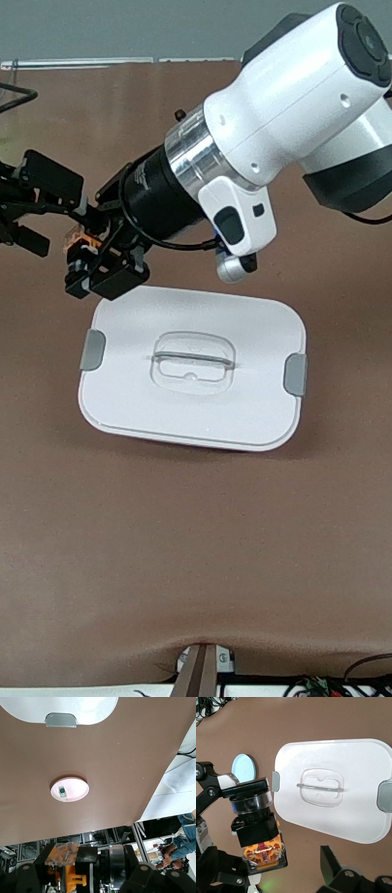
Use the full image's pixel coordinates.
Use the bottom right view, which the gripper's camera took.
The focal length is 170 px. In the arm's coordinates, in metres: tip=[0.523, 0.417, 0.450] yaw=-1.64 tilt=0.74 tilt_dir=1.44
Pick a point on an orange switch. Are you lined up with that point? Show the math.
Orange switch: at (264, 853)
Spot straight below the gripper: (269, 849)
Error right in the image: about 0.011 m, ignoring height (the point only appears left of the landing spot because of the viewpoint)
Error up in the image: about 0.005 m, ignoring height (the point only appears below the landing spot because of the viewpoint)
Image right, in the arm's axes = (cos(yaw), sin(yaw)) = (cos(-1.64), sin(-1.64)) = (-0.069, -0.998)
Image up, in the arm's axes = (-sin(yaw), cos(yaw)) = (0.998, -0.069)
Move = error right * image right + error up * image up = 0.011 * (-0.069, -0.998) + 0.005 * (0.998, -0.069) = (0.004, -0.011) m
Goal = tip + move = (0.523, 0.417) + (0.004, -0.011) = (0.527, 0.406) m
Distance to move = sqrt(0.004^2 + (-0.011)^2) = 0.012 m
Lined up (within 0.02 m)? 0.012 < 0.02, so yes
